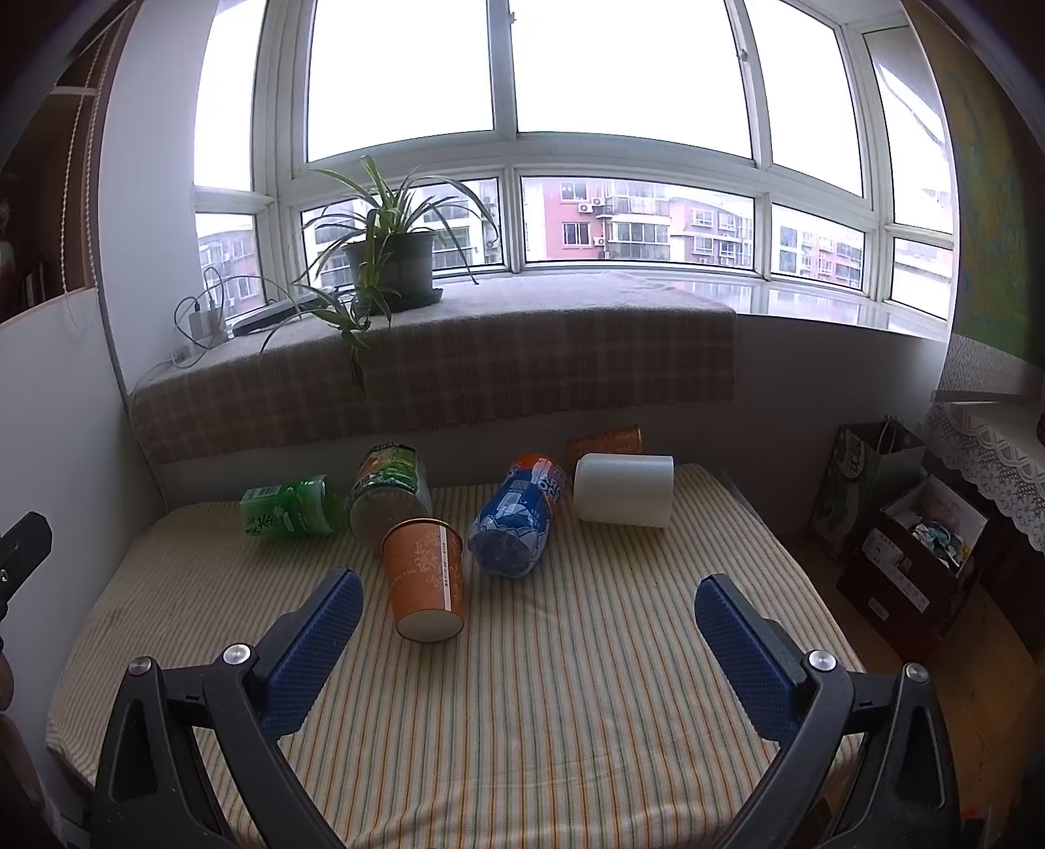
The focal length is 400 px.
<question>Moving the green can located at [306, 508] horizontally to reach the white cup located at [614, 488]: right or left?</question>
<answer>right</answer>
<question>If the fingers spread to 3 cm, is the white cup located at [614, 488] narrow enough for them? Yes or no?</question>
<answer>No.</answer>
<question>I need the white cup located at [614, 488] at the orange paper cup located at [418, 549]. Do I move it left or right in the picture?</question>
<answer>left</answer>
